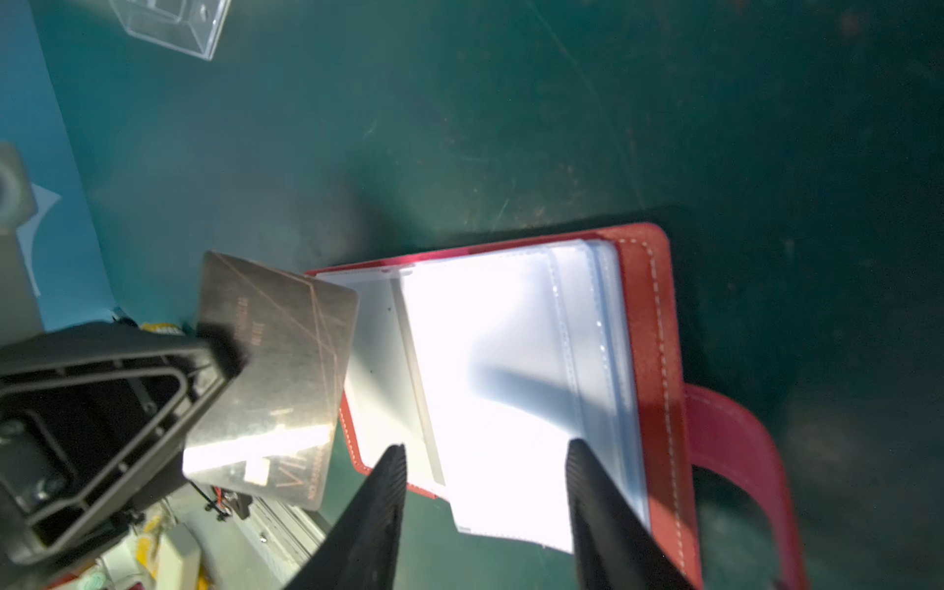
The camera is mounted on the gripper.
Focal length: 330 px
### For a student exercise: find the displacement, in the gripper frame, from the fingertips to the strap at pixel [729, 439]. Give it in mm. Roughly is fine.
57 millimetres to the right, then 20 millimetres up, then 6 millimetres back

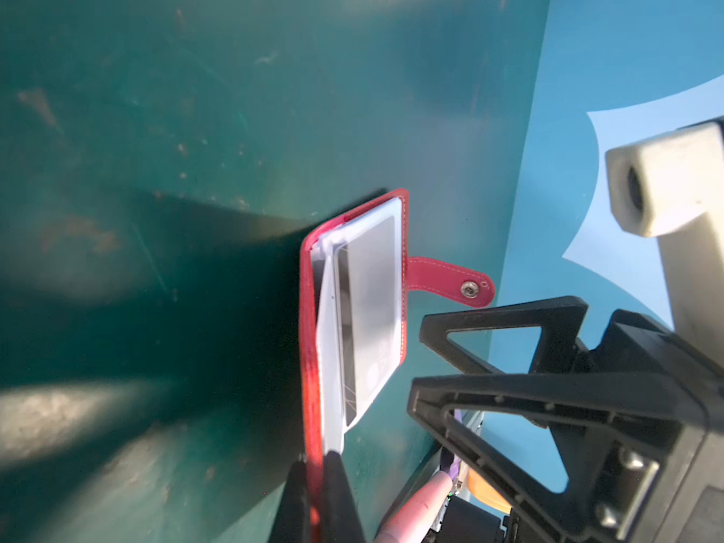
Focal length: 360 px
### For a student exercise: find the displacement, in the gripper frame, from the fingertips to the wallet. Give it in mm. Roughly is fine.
19 millimetres to the right, then 13 millimetres up, then 69 millimetres forward

